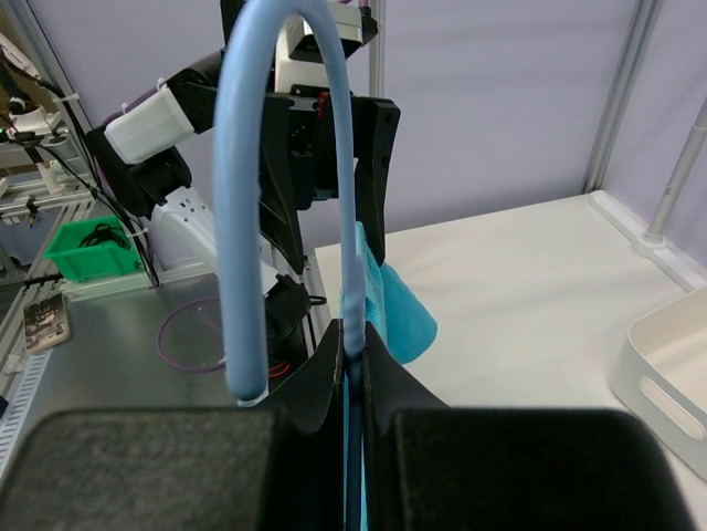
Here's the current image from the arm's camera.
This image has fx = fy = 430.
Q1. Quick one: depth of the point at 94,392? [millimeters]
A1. 701 mm

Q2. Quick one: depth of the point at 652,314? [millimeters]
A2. 585 mm

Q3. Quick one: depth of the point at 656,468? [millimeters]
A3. 31 mm

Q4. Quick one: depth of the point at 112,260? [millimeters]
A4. 898 mm

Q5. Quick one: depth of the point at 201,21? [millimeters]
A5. 656 mm

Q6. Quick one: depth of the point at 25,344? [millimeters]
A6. 781 mm

